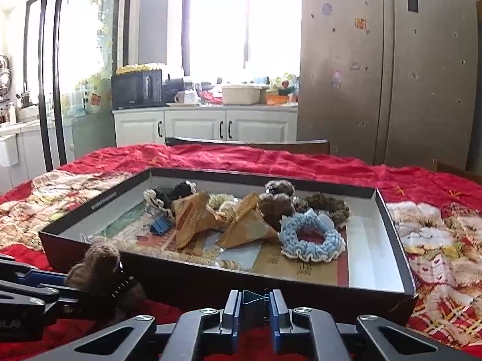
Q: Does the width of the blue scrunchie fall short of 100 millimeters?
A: Yep.
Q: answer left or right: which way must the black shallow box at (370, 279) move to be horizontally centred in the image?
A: Left.
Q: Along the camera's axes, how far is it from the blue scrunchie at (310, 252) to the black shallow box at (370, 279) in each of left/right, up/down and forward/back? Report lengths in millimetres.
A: Right: 49 millimeters, down: 22 millimeters, back: 21 millimeters.
